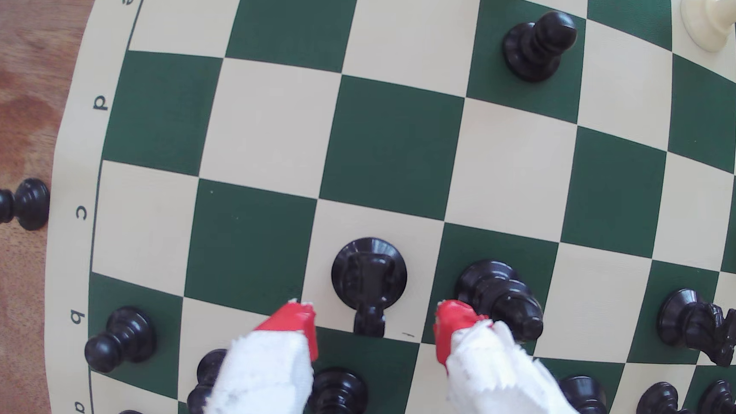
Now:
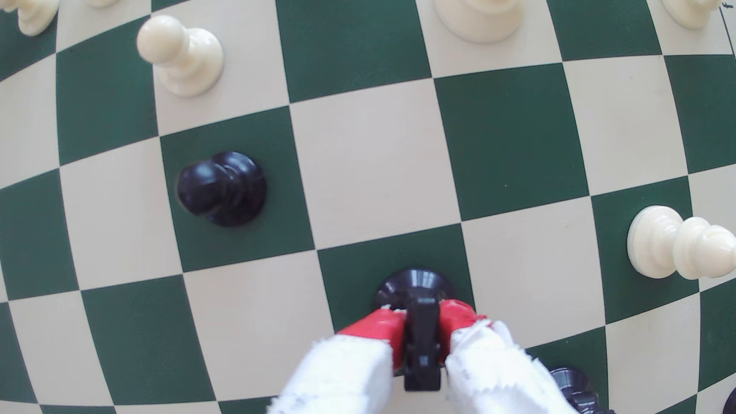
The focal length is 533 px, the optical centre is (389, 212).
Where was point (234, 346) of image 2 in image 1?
[488, 176]
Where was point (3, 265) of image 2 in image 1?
[241, 23]
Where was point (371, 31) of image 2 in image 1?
[646, 6]
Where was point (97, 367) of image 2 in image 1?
[325, 154]
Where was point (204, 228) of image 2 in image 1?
[501, 74]
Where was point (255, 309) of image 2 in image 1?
[519, 152]
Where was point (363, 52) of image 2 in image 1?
[640, 15]
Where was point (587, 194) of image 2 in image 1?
[734, 174]
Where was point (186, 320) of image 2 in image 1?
[454, 139]
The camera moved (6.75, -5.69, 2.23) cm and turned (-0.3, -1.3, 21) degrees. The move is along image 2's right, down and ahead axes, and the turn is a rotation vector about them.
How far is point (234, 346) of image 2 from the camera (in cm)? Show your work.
In image 1: (488, 176)
Lens distortion: too large to triangulate
Depth by eye: about 13.1 cm
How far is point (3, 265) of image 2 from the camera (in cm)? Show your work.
In image 1: (241, 23)
Lens distortion: too large to triangulate
Depth by eye: about 12.6 cm
